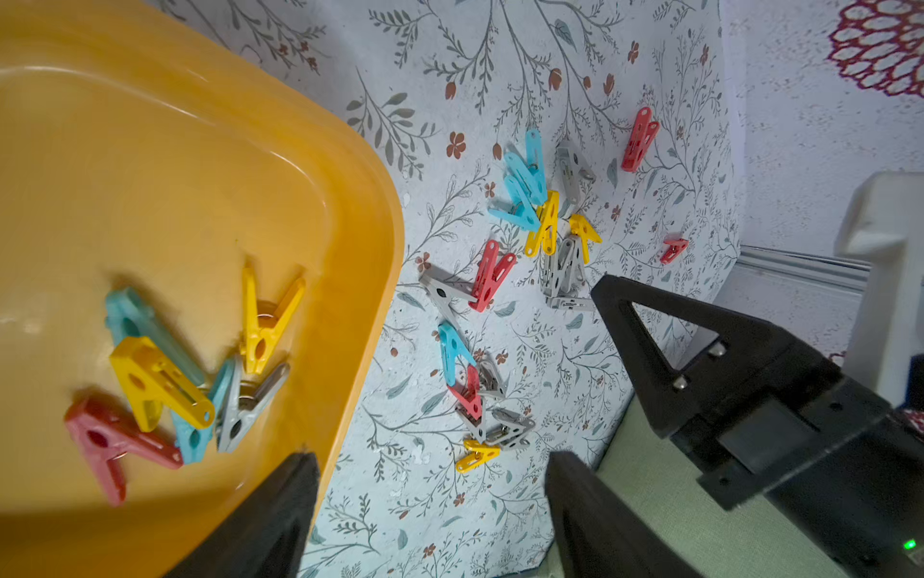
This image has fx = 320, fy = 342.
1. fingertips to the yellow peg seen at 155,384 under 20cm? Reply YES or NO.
YES
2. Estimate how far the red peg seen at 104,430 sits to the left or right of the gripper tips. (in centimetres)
left 15.3
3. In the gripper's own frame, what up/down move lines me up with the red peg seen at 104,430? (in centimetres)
down 3.4
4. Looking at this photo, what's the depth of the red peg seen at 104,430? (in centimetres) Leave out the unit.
14.8
